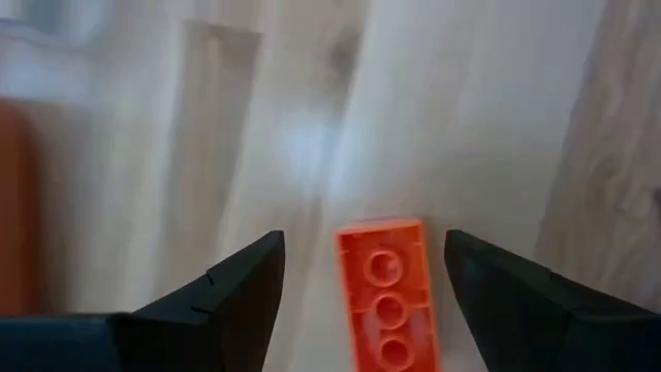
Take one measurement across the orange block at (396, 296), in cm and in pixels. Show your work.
Physical size ≈ 3.1 cm
Opposite edges: (347, 304), (429, 292)
Size in the image = √((429 - 347)² + (304 - 292)²) = 83 px
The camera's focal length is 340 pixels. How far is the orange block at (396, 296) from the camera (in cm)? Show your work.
Distance = focal length × physical size / size in the image = 340 × 3.1 / 83 = 12.7 cm
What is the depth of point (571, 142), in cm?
13.0
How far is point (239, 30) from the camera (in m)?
0.150
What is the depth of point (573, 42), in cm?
12.8
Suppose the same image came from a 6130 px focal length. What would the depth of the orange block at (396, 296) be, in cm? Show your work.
Distance = focal length × physical size / size in the image = 6130 × 3.1 / 83 = 229.0 cm
